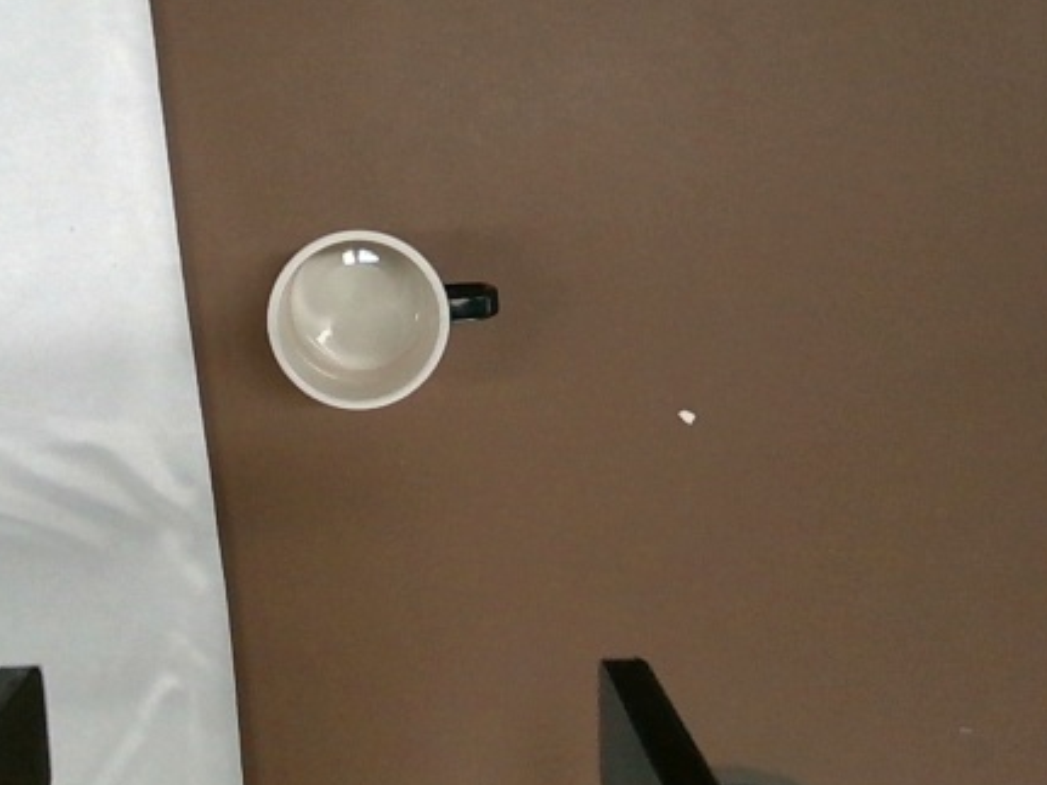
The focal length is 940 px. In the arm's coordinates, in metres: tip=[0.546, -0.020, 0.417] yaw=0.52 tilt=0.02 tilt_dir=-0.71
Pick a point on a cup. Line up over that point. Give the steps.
Cup: at (363, 312)
Going straight down, the gripper lands at: (359, 342)
Gap right in the image ≈ 0.003 m
Gap up in the image ≈ 0.019 m
Image right, in the arm's axes = (cos(yaw), sin(yaw)) = (cos(0.52), sin(0.52)) = (0.868, 0.497)
Image up, in the arm's axes = (-sin(yaw), cos(yaw)) = (-0.497, 0.868)
Move = gap right × image right + gap up × image up = 0.003 × (0.868, 0.497) + 0.019 × (-0.497, 0.868) = (-0.007, 0.018) m
New position = tip + move = (0.546, -0.020) + (-0.007, 0.018) = (0.539, -0.002) m
Distance to move = √((-0.007)² + 0.018²) = 0.019 m
Already lined up (within 0.02 m)? 0.019 < 0.02, so yes
